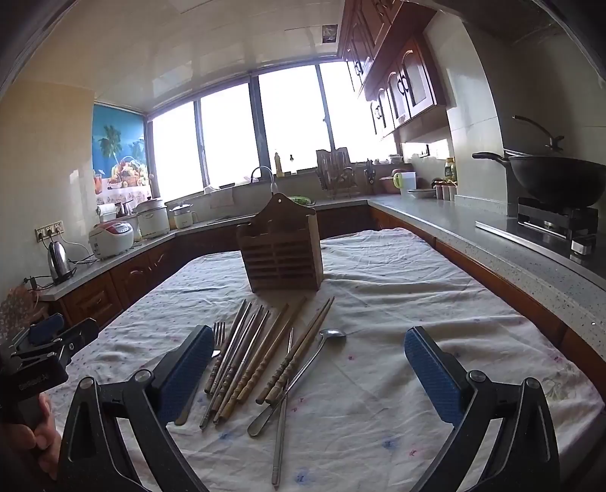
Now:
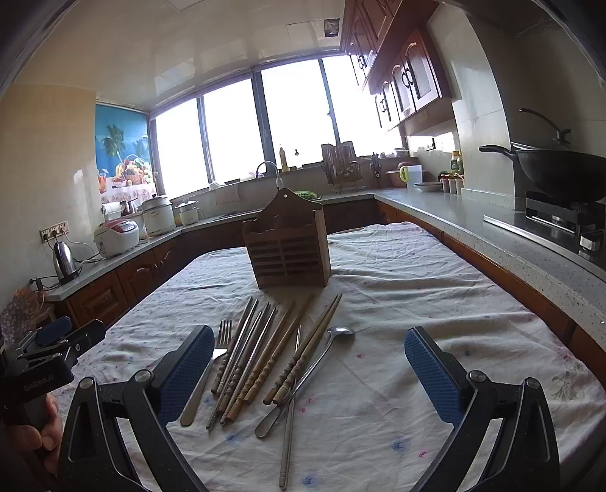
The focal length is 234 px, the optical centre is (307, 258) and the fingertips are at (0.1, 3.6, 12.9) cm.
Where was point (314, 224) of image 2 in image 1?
[308, 229]
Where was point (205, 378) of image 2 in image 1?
[200, 378]
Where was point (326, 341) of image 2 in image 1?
[318, 343]
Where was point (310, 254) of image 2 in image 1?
[303, 259]
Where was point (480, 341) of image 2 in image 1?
[470, 343]
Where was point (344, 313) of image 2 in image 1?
[336, 316]
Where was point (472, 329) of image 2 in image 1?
[463, 331]
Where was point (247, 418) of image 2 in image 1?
[240, 417]
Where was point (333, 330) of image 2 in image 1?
[325, 333]
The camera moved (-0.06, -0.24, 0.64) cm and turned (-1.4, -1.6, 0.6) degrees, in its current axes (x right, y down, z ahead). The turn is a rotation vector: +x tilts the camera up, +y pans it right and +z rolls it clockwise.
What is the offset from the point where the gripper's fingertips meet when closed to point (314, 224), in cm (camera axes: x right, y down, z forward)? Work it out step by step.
Same point in image 1: (308, 229)
Lens distortion: small
With the camera's turn undone = (308, 229) rotated by (1.4, 1.6, -0.6) degrees = (314, 223)
Shift in y = 223 - 224 = -1 px, too small to triangulate
Depth ~ 37.4 cm
Right of the camera = (x - centre x) * depth / focal length = (314 - 307) * 37.4 / 234 = 1.1 cm
Down from the camera = (y - centre y) * depth / focal length = (224 - 258) * 37.4 / 234 = -5.4 cm
From the fingertips = (right, down, depth) - fingertips = (1.1, -5.4, 37.4) - (0.1, 3.6, 12.9) = (1.0, -9.0, 24.5) cm
Would closing now pinch that exact spot? no
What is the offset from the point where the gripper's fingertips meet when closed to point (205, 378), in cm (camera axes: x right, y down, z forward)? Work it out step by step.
Same point in image 1: (200, 378)
Lens distortion: too large to triangulate
Depth ~ 22.0 cm
Right of the camera ~ -11.5 cm
Down from the camera ~ 13.6 cm
From the fingertips = (right, down, depth) - fingertips = (-11.5, 13.6, 22.0) - (0.1, 3.6, 12.9) = (-11.6, 10.0, 9.1) cm
Would closing now pinch that exact spot? no
